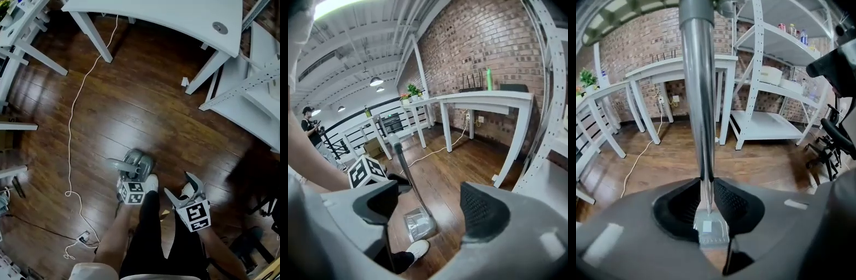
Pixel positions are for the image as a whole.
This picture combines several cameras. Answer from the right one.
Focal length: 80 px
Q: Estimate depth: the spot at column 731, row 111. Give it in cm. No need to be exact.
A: 114
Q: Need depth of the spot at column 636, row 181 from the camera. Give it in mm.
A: 457
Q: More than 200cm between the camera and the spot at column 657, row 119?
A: no
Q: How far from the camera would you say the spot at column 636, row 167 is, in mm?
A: 548
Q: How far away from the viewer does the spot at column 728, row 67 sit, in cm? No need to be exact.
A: 41
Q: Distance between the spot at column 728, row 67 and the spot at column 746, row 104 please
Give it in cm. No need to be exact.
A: 82
